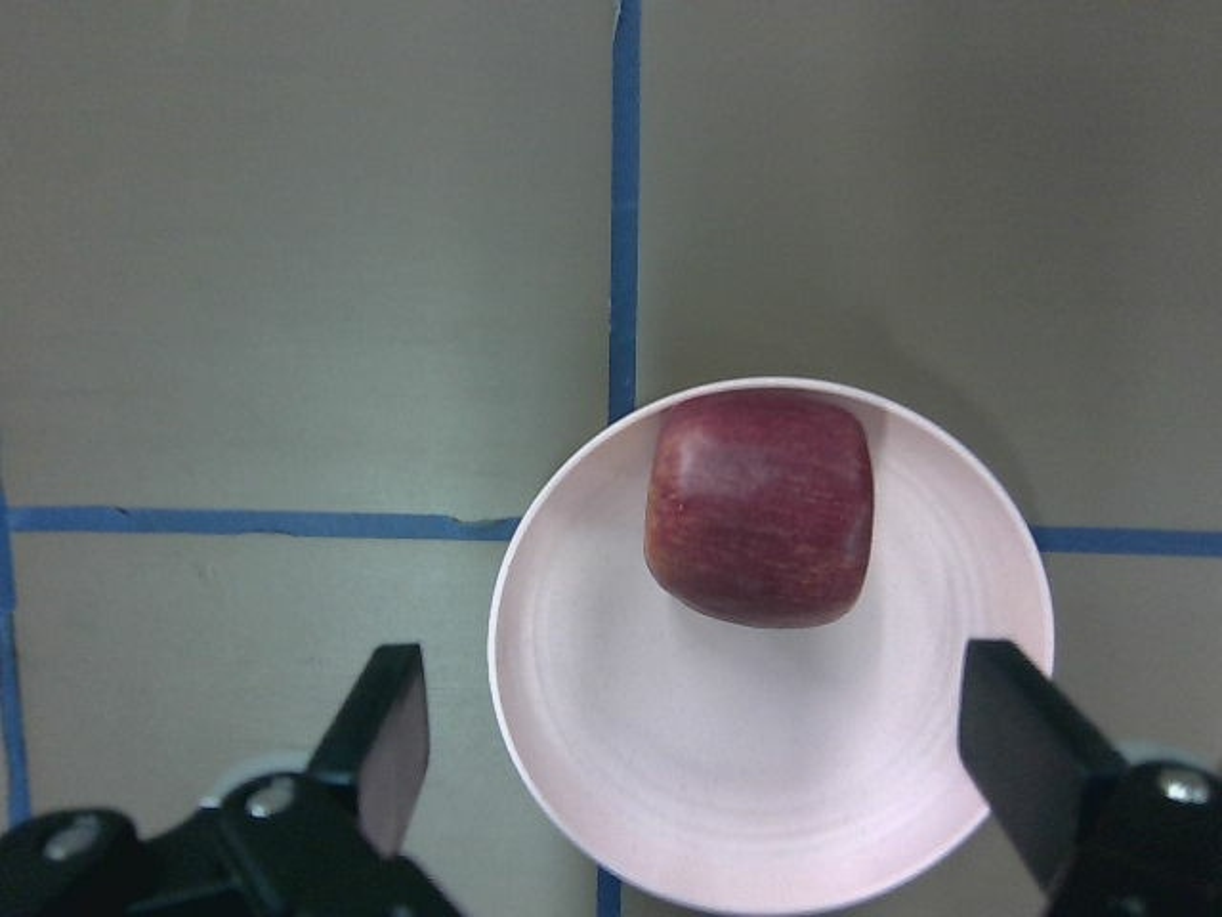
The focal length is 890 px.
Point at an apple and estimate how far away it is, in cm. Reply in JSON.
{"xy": [760, 476], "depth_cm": 25.2}
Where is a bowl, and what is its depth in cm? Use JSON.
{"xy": [739, 768], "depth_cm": 34.5}
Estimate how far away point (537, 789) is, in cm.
32.3
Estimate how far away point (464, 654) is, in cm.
34.5
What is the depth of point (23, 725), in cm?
35.4
